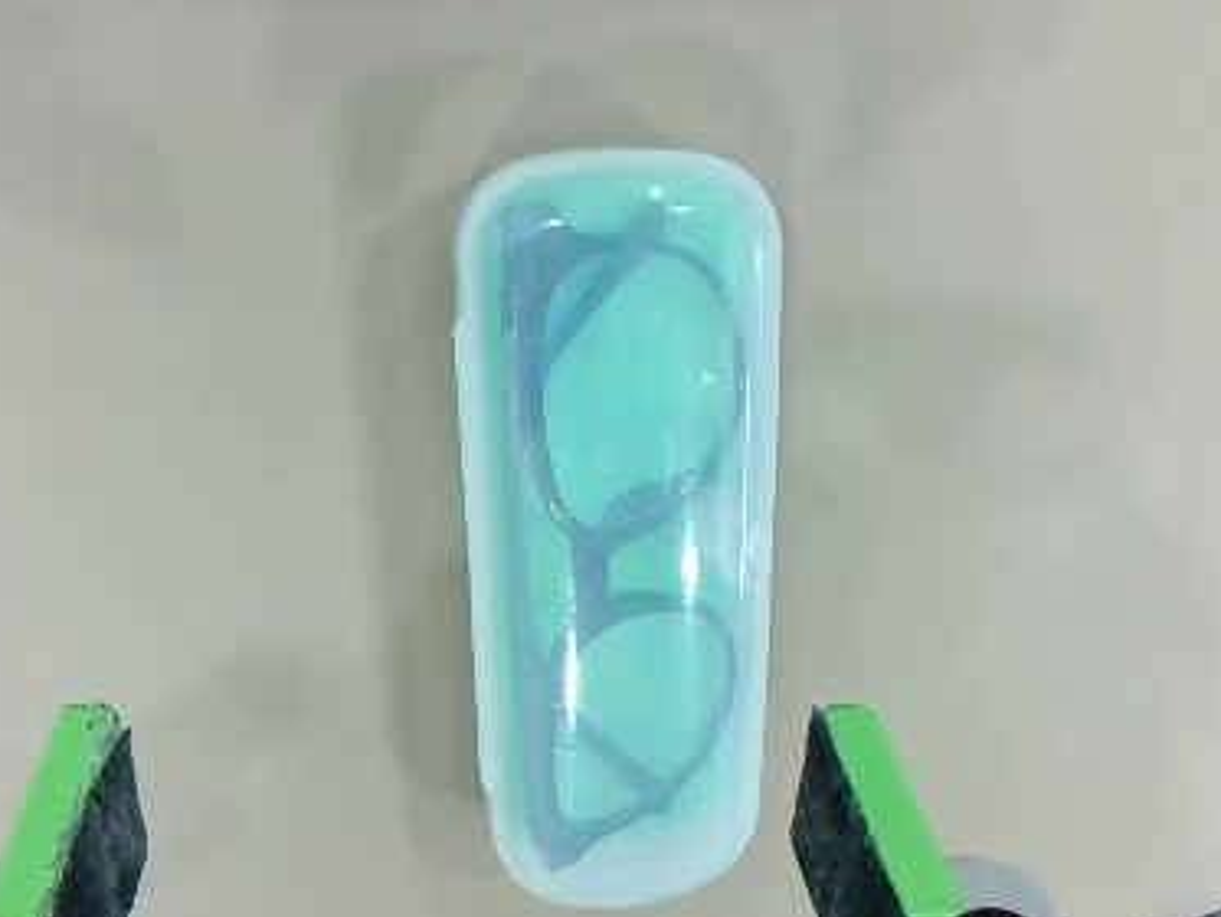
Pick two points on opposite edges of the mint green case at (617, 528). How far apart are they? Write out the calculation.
Real span: about 6.4 cm
Opposite edges: (469, 528), (770, 528)
Apparent span = 770 - 469 = 301 px
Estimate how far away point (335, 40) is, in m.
0.210
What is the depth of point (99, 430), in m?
0.225
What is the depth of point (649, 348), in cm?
21.8
